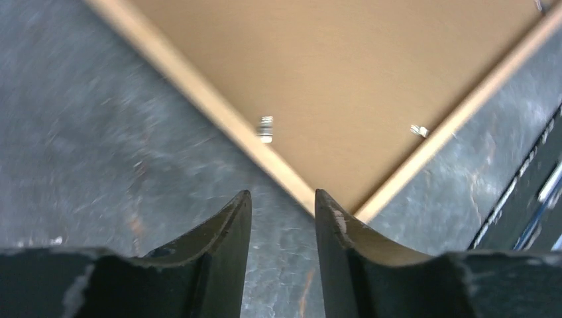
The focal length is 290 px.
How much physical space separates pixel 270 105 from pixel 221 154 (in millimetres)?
57

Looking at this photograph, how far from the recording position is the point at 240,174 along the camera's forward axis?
24.3 cm

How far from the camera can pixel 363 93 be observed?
0.816ft

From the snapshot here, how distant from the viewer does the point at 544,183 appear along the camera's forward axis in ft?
1.140

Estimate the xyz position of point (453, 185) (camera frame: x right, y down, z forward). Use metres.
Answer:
(0.183, 0.028, 0.309)

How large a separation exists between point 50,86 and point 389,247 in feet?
0.770

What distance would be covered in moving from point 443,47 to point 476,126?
97mm

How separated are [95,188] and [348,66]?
223 mm

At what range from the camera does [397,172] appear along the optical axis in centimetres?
27.0

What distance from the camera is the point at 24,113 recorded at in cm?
19.3

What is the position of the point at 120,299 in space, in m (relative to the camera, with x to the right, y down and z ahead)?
(-0.020, 0.017, 0.034)

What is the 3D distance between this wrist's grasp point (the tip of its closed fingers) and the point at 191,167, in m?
0.110

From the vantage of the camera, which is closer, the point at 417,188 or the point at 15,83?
the point at 15,83

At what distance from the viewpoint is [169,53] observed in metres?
0.209

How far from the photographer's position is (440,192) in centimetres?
30.6

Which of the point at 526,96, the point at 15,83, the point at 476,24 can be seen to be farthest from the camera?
the point at 526,96

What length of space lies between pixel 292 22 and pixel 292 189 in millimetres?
136

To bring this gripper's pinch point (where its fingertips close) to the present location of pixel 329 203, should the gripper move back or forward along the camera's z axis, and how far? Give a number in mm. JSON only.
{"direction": "back", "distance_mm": 29}

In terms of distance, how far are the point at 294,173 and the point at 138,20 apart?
0.165 meters

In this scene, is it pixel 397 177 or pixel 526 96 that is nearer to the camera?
pixel 397 177

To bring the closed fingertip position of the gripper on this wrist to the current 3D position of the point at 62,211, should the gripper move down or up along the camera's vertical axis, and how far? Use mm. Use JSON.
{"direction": "down", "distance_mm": 20}

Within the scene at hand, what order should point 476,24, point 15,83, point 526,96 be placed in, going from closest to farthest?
point 15,83
point 476,24
point 526,96

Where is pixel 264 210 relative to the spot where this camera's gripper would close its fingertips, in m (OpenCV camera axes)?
(-0.017, 0.026, 0.106)

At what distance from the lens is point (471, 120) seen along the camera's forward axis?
29.7 centimetres

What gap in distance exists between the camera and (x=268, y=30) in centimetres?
21.9

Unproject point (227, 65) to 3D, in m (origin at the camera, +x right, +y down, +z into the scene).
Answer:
(-0.045, -0.073, 0.221)

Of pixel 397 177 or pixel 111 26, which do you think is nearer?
pixel 111 26
